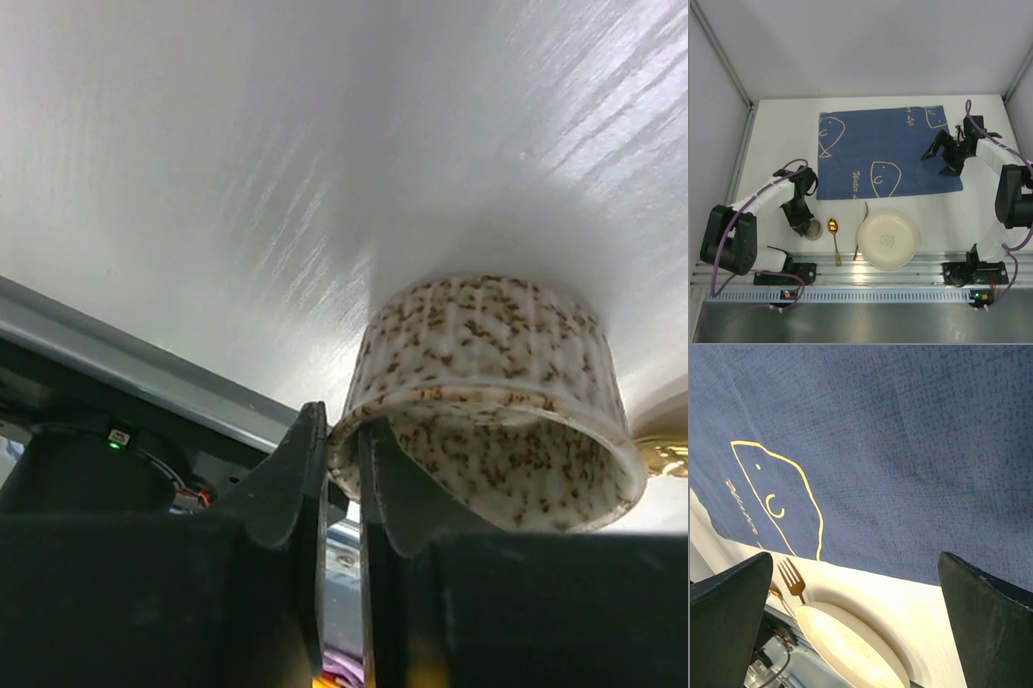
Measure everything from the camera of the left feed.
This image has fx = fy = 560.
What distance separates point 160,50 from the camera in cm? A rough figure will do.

11 centimetres

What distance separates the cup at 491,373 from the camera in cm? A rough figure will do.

11 centimetres

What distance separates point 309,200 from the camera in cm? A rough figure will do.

13 centimetres

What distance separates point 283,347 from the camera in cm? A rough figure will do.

18 centimetres

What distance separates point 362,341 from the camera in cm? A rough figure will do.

15 centimetres

